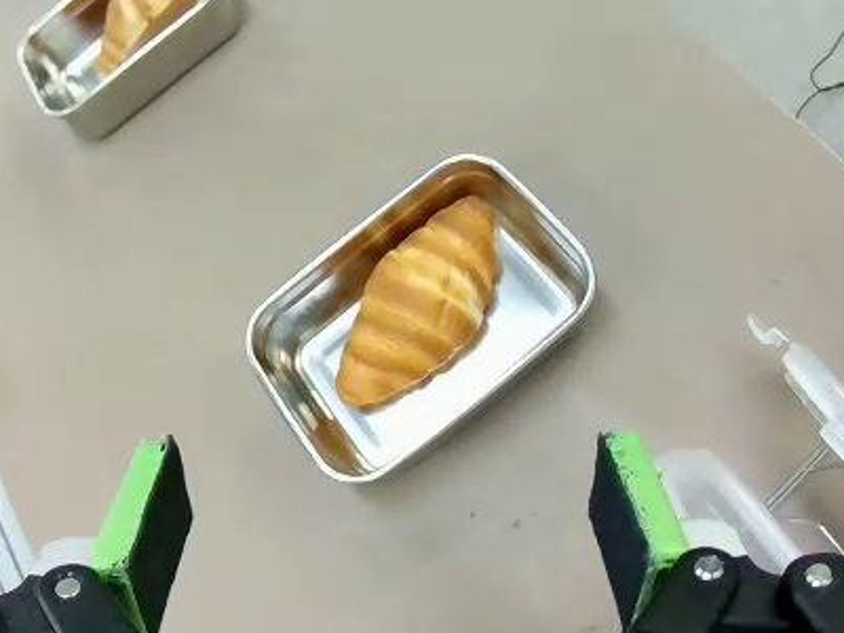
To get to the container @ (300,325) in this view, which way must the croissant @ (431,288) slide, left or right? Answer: left
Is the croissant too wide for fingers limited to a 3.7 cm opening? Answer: yes
